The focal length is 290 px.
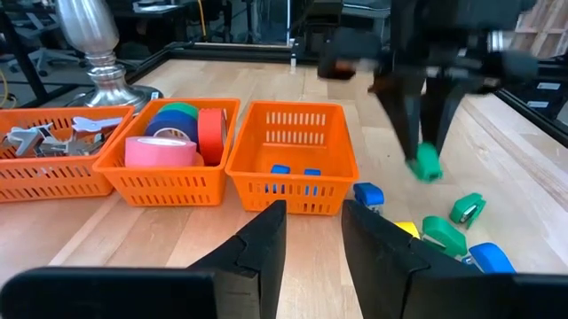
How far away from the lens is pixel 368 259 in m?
0.08

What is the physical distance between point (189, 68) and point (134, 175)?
480 mm

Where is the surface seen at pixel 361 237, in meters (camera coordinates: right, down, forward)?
(0.021, 0.021, 0.082)

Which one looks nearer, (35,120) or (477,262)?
(477,262)

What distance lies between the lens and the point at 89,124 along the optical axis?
0.31 meters

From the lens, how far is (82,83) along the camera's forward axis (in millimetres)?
2632

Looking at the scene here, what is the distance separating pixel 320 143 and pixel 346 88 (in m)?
0.24

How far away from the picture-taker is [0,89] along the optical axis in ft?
8.56

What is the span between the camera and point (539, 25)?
9.412 feet

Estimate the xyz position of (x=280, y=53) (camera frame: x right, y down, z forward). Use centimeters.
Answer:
(-1.7, -27.5, 72.1)

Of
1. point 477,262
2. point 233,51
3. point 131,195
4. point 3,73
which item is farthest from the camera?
point 3,73

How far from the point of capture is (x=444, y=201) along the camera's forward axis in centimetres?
31.3

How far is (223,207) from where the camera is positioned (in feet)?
0.97

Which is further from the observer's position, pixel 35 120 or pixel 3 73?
pixel 3 73

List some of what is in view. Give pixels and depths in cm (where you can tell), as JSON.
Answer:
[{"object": "tape rolls", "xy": [173, 137]}, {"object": "stapler", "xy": [427, 164], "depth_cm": 25.0}]

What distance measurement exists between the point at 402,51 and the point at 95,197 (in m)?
0.34

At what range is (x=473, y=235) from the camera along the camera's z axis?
0.28 metres

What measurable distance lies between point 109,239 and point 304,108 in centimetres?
25.8
